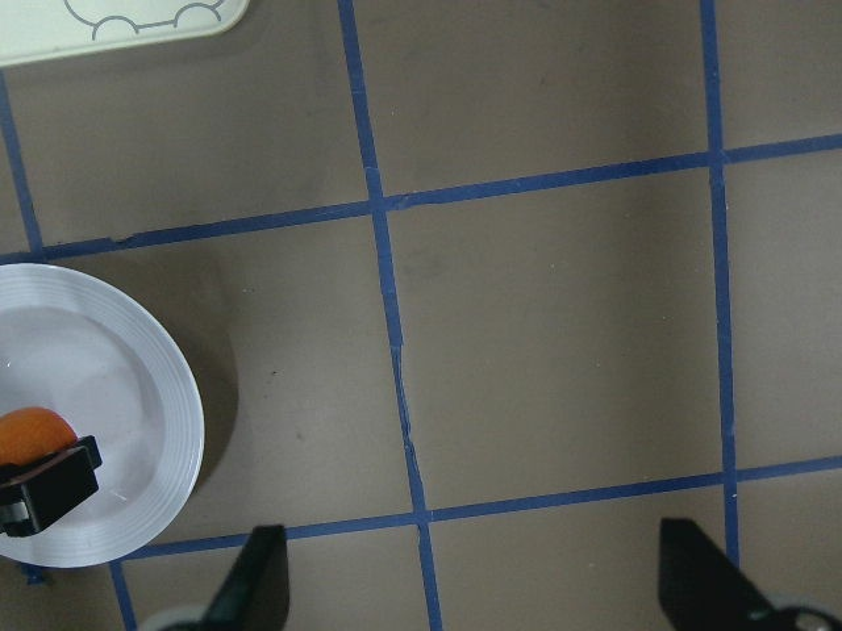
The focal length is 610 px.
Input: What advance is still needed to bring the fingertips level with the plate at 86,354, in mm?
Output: 282 mm
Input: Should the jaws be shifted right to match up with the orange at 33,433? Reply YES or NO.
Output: NO
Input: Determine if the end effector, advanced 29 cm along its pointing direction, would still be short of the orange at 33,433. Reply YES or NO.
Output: NO
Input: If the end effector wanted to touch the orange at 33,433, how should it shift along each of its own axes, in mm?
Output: 248 mm to the left; 32 mm down; 205 mm forward
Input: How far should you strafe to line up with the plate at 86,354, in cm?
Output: 25.7 cm to the left
